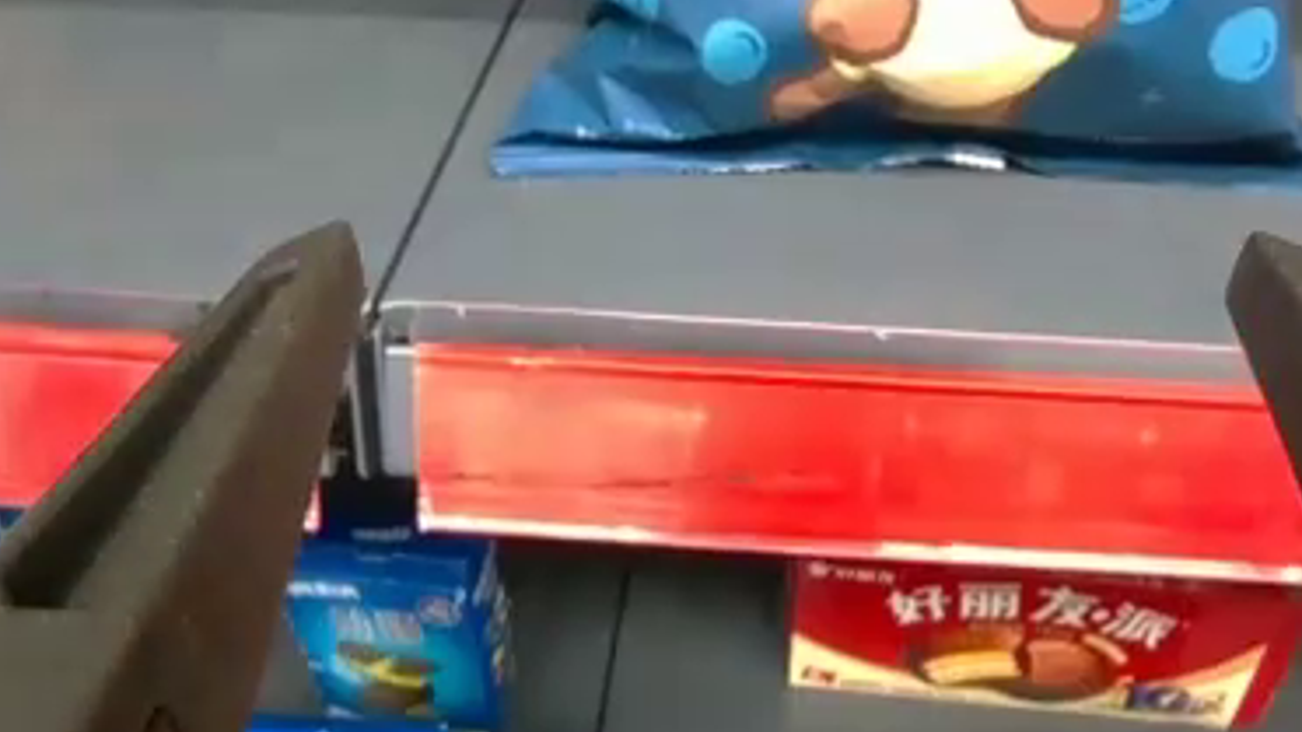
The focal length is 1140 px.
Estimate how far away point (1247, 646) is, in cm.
55.2
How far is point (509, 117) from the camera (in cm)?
30.3
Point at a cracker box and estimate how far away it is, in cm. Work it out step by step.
Position in the image: (1153, 649)
Edges: (793, 629), (1289, 659)
Span in the image = √((1289 − 793)² + (659 − 629)²) = 497 px
Physical span ≈ 24.3 cm
Distance = focal length × physical span ÷ span in the image = 1140 × 24.3 ÷ 497 = 55.7 cm
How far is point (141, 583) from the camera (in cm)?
7.7
